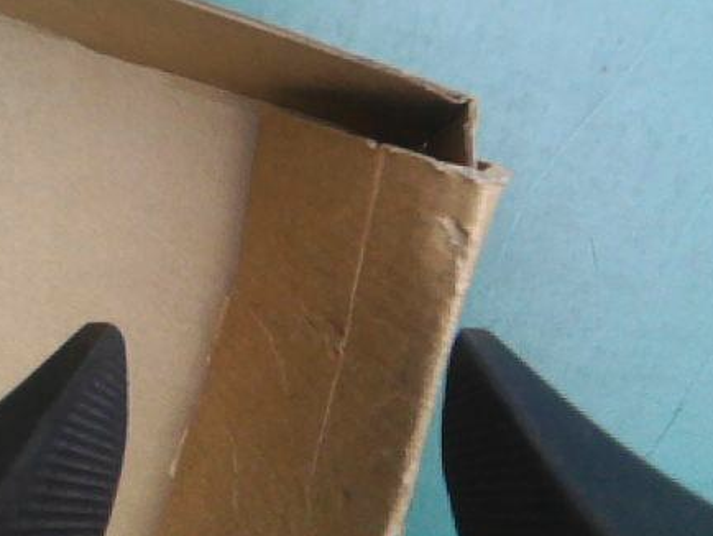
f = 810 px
From the jaws, how far left or right is the box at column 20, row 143, in centimetres? Return JSON. Use signs: + is right.
=> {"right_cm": -8.4}
What's the remaining forward stroke to the box, in centimetres? Return JSON.
=> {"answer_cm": 14.5}
